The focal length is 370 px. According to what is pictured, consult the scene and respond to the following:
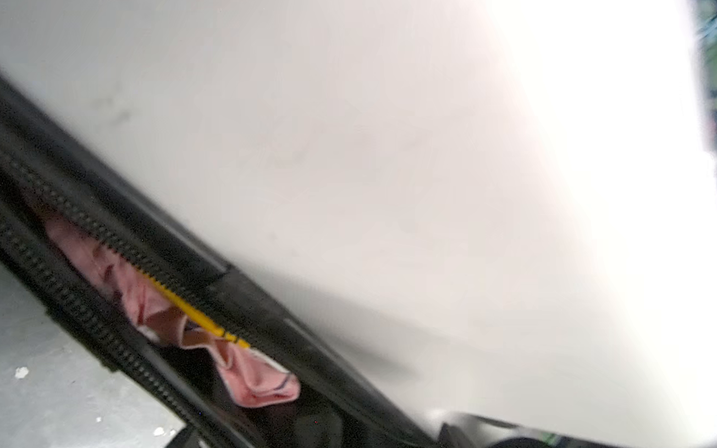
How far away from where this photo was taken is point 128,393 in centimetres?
17.9

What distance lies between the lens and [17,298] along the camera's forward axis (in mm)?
156

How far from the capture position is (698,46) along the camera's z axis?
60.9 centimetres

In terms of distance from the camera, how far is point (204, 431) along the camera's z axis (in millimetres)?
106

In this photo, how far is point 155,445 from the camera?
0.183 m

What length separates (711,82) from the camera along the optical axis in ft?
1.974

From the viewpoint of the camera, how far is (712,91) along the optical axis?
0.601m

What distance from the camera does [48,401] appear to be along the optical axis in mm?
157

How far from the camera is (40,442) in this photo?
152 mm

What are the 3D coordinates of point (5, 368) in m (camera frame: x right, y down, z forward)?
(-0.159, 0.061, 0.149)
